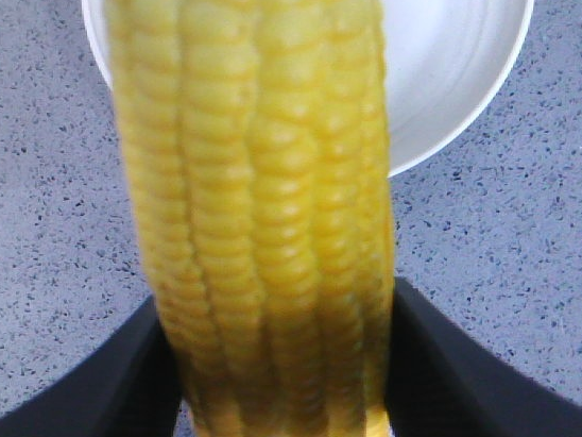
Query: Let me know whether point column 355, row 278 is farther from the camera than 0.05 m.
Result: yes
